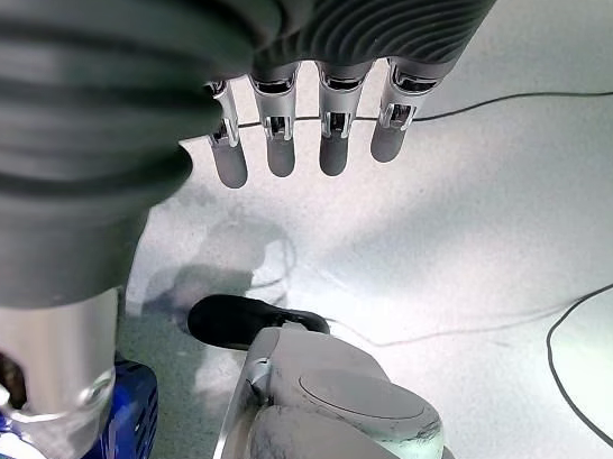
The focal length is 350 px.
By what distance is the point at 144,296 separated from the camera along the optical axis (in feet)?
1.632

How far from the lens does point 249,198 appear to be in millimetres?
539

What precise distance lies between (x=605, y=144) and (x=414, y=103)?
25.98 inches

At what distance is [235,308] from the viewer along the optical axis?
45.3 cm

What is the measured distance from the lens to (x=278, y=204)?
0.542 meters

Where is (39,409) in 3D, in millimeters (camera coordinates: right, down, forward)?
(-57, 38, 73)

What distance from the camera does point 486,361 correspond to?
21.32 inches

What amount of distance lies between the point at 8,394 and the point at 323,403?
110 mm

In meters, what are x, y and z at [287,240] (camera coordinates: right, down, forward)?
(-0.028, 0.016, 0.539)

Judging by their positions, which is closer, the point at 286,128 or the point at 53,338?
the point at 53,338

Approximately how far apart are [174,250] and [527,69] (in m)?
0.638

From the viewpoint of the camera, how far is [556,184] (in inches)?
23.14

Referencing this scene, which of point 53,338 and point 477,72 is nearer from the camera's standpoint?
point 53,338

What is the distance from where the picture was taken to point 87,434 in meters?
0.089

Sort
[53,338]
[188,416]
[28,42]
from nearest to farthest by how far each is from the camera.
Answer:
[28,42]
[53,338]
[188,416]

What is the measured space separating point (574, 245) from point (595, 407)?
258 mm

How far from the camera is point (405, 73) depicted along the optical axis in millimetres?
115

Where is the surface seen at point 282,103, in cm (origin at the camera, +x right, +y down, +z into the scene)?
(-1.0, -5.3, 15.4)

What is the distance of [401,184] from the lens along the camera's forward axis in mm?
559

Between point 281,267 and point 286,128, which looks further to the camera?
point 281,267

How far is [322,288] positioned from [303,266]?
4.5 cm

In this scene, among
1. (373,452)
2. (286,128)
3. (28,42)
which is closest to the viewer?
(28,42)

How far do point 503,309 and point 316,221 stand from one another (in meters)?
0.320
